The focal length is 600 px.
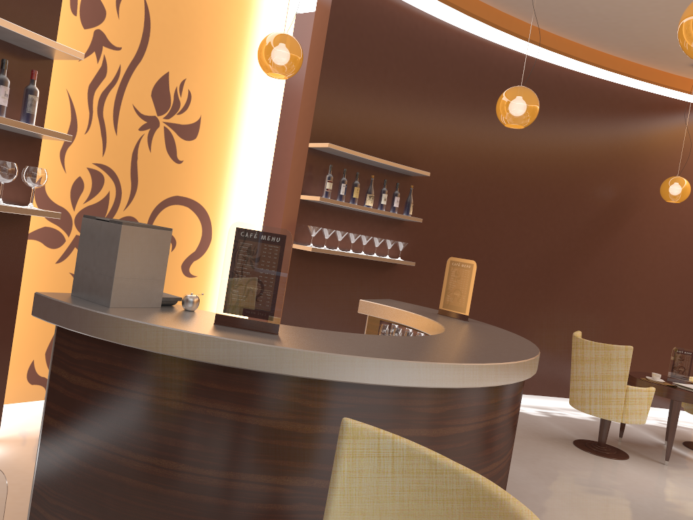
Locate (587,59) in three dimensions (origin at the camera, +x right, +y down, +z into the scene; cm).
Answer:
(262, -218, 652)

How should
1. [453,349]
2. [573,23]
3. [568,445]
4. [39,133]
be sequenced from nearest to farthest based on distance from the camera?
[453,349] < [39,133] < [568,445] < [573,23]

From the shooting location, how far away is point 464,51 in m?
6.09

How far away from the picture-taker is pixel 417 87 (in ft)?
19.1

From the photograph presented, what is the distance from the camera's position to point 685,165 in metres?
7.21

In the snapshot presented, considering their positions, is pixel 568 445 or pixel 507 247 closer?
pixel 568 445

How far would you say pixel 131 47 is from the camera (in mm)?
4535

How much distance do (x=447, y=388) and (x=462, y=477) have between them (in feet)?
3.04

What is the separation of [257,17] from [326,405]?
428 centimetres

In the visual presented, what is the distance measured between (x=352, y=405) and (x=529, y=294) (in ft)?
16.3

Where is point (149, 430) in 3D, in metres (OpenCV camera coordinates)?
(-0.73, 0.63, 2.21)

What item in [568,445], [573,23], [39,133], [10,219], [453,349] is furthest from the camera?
[573,23]

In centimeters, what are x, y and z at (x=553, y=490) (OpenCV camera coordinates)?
(147, 163, 425)

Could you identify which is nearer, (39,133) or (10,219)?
(39,133)

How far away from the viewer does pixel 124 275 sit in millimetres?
2382

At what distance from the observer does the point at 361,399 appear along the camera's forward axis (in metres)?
2.25

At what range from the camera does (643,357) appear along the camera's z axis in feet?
23.8

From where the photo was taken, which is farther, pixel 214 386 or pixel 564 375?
pixel 564 375

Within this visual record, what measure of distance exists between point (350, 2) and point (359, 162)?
138cm

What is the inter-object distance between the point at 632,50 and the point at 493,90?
5.17 ft

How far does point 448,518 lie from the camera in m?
1.51

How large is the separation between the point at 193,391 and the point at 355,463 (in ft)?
2.62

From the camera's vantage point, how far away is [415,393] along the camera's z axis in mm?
2340
